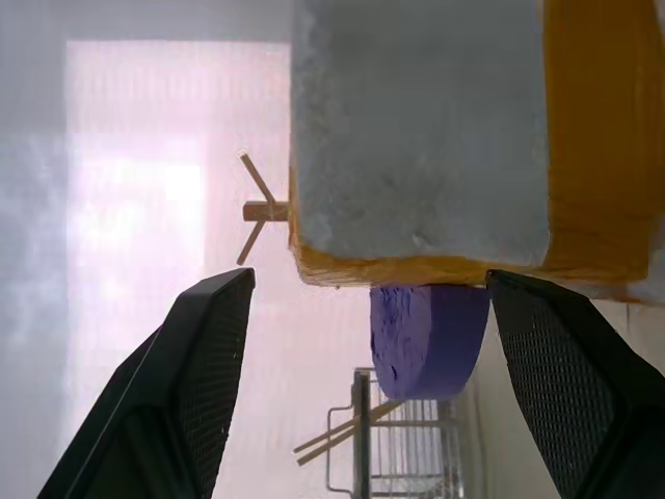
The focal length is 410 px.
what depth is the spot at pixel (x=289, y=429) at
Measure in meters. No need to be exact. 0.59 meters.
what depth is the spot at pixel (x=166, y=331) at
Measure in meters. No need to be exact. 0.07 meters.
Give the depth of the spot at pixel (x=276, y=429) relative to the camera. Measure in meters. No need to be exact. 0.59 meters.
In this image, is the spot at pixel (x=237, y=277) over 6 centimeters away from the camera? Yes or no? Yes.
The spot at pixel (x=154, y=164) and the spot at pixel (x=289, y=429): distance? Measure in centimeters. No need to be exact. 43 centimeters.
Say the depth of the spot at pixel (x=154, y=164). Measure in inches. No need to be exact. 24 inches.
